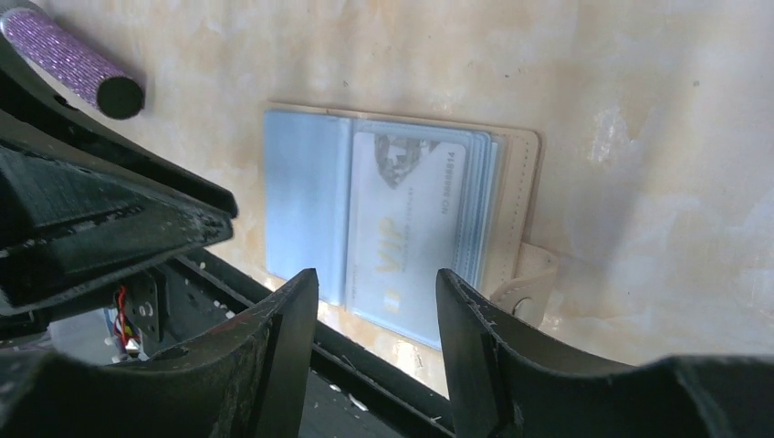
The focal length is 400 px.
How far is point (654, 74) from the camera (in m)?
0.12
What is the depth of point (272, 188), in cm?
23.1
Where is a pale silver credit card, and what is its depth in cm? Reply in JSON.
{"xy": [407, 169], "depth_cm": 17.2}
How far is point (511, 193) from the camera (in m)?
0.15
